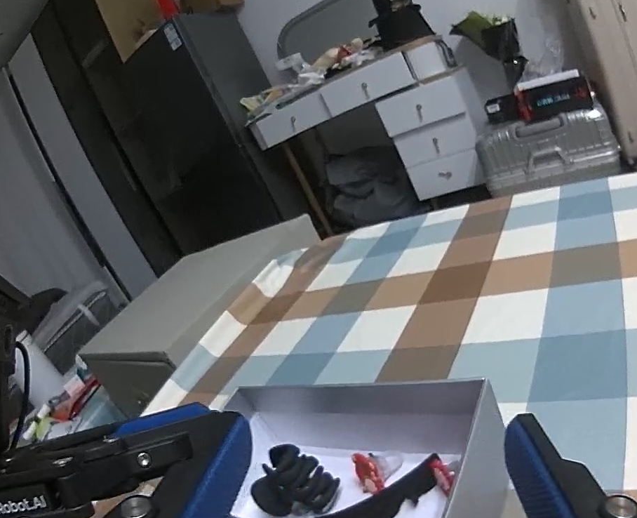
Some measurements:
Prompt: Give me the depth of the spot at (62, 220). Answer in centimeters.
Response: 303.5 cm

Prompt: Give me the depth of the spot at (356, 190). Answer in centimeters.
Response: 208.2 cm

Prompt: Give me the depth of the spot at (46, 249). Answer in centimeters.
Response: 294.1 cm

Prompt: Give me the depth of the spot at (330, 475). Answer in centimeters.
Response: 24.0 cm

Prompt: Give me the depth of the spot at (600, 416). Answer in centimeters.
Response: 19.5 cm

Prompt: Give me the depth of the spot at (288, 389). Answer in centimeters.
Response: 26.8 cm

